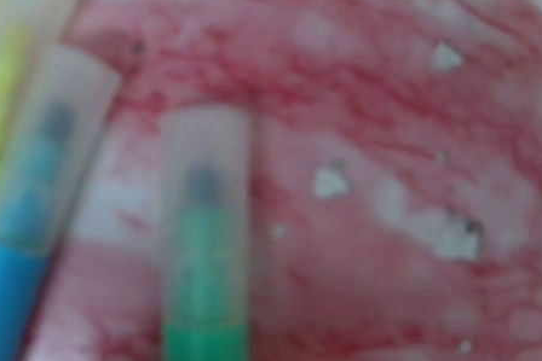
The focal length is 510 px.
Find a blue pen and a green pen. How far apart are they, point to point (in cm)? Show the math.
Blue pen: pixel (64, 108), depth ≈ 8.6 cm
Green pen: pixel (202, 138), depth ≈ 8.9 cm
Gap across the image ≈ 2.5 cm
Depth gap = 8.9 - 8.6 = 0.3 cm
Straight-line distance = √(gap across the image² + depth gap²) = √(2.5² + 0.3²) = 2.5 cm
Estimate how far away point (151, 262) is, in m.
0.094
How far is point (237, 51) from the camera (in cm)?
9.3
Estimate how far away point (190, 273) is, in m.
0.083
